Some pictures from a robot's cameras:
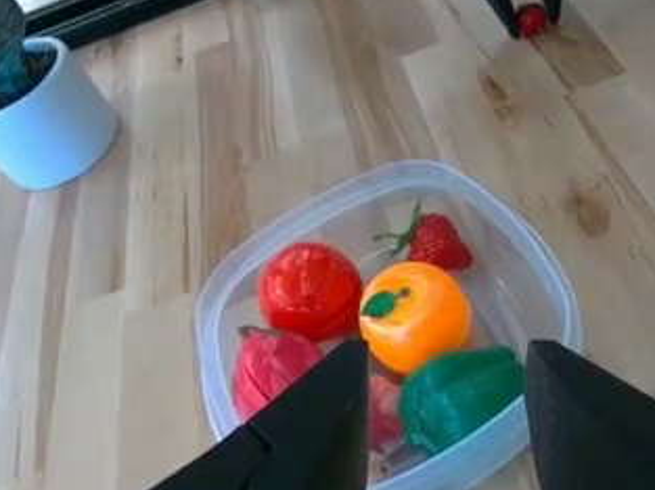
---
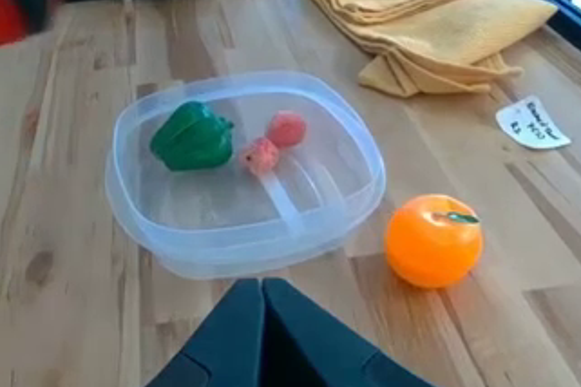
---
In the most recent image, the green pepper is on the left.
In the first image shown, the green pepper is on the right.
